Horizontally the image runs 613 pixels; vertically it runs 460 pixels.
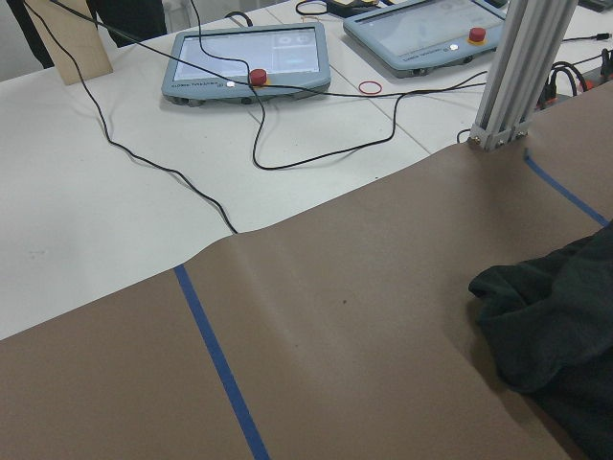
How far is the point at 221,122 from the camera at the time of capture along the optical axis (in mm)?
759

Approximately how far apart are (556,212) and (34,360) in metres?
0.514

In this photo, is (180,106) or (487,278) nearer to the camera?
(487,278)

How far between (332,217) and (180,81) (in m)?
0.479

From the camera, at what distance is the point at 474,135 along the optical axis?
1.717 ft

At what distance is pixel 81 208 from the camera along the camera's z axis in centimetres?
64.1

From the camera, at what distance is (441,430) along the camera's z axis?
0.331 meters

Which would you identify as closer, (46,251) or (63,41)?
(46,251)

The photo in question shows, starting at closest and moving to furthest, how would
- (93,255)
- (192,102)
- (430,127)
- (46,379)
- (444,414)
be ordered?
(444,414) < (46,379) < (93,255) < (430,127) < (192,102)

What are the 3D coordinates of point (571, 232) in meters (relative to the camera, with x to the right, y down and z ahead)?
(0.264, 0.000, 0.445)

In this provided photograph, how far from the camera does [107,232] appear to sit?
23.98 inches

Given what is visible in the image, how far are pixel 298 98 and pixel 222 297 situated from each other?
0.486m

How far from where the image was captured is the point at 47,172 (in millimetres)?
693

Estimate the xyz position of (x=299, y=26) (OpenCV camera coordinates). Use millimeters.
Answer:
(-15, -413, 892)

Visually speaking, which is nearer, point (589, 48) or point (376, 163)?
point (376, 163)

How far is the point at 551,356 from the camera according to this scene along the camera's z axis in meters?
0.334

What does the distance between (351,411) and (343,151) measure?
442 mm

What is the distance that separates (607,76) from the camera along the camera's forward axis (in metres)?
0.736

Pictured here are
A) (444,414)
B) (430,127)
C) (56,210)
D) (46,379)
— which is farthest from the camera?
(430,127)

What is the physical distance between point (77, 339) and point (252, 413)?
0.564ft

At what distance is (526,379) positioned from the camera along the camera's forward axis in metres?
0.344

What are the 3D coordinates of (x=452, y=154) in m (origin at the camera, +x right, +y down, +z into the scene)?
(0.170, -0.091, 0.521)

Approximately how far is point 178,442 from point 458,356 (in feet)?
0.755
